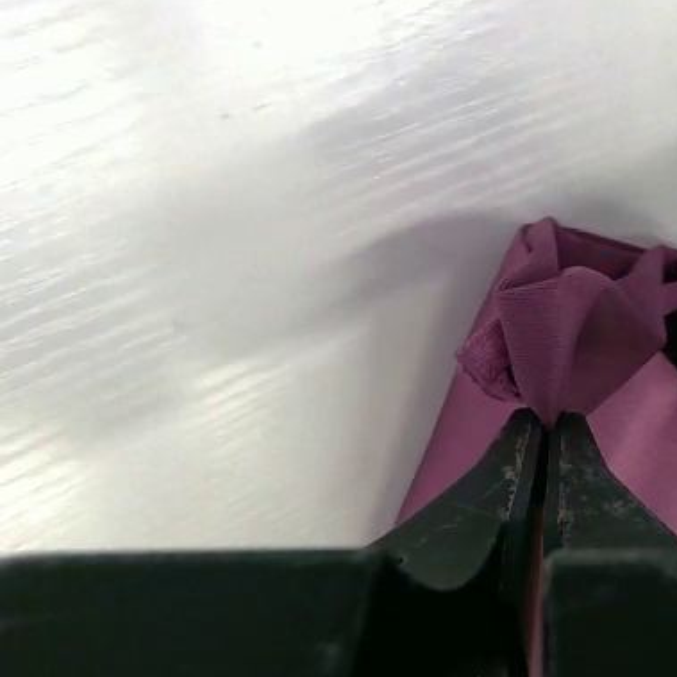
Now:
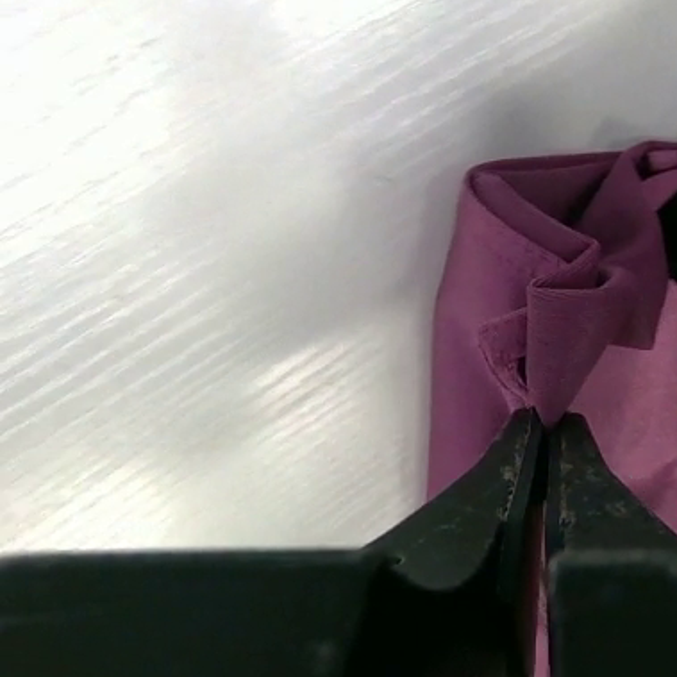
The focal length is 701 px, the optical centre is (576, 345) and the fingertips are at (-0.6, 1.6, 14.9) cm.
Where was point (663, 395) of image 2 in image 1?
[638, 462]
